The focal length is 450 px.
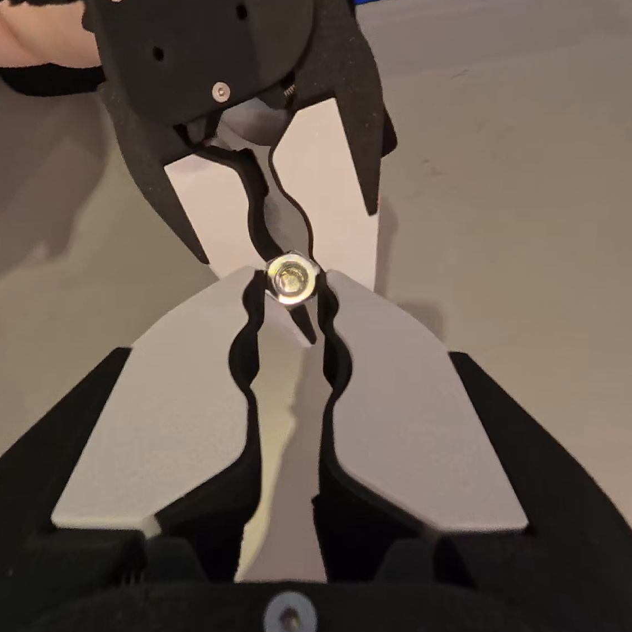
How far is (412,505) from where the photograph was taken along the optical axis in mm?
66

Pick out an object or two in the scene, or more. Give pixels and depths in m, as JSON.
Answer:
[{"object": "table", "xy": [541, 295], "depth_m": 0.322}]

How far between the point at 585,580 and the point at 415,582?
0.02 meters

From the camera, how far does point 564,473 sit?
0.07 metres

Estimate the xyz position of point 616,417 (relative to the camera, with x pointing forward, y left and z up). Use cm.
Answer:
(30.3, -19.2, -6.5)

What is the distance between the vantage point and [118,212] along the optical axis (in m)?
0.35

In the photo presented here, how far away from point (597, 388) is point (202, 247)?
0.28 meters

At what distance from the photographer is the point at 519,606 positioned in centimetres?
5.6

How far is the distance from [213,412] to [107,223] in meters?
0.32

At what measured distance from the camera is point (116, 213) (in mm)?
352

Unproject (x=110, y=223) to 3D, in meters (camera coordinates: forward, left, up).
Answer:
(0.350, 0.166, 0.074)

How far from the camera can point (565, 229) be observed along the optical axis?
13.05 inches

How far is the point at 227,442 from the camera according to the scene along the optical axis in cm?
7.3

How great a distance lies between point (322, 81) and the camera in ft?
0.46
